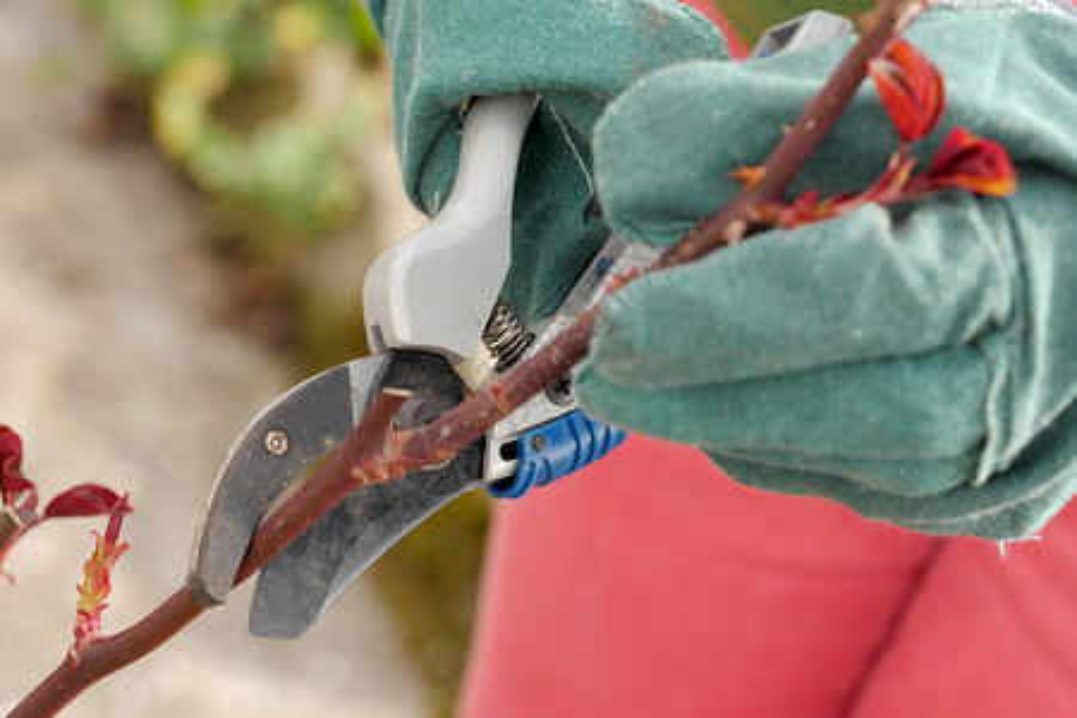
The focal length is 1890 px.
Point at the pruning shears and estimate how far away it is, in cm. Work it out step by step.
Position in the image: (417, 362)
Edge pixels: (221, 601), (814, 13)
Size in pixels = √((814 - 221)² + (601 - 13)²) = 835 px
Physical size ≈ 20.2 cm
Depth = focal length × physical size / size in pixels = 1890 × 20.2 / 835 = 45.7 cm
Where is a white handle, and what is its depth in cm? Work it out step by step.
Position in the image: (455, 245)
Edge pixels: (408, 345), (522, 94)
Size in pixels = √((522 - 408)² + (345 - 94)²) = 276 px
Physical size ≈ 6.7 cm
Depth = focal length × physical size / size in pixels = 1890 × 6.7 / 276 = 45.9 cm
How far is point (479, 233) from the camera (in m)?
0.466
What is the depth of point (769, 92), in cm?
39.1
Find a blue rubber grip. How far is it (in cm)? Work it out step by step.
Position in the image: (556, 453)
Edge pixels: (487, 489), (621, 429)
Size in pixels = √((621 - 487)² + (489 - 429)²) = 147 px
Physical size ≈ 3.8 cm
Depth = focal length × physical size / size in pixels = 1890 × 3.8 / 147 = 48.9 cm
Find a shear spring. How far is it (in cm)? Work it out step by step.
Position in the image: (506, 336)
Edge pixels: (501, 300), (508, 367)
Size in pixels = √((508 - 501)² + (367 - 300)²) = 67 px
Physical size ≈ 1.7 cm
Depth = focal length × physical size / size in pixels = 1890 × 1.7 / 67 = 48.0 cm
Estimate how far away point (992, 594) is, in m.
0.640
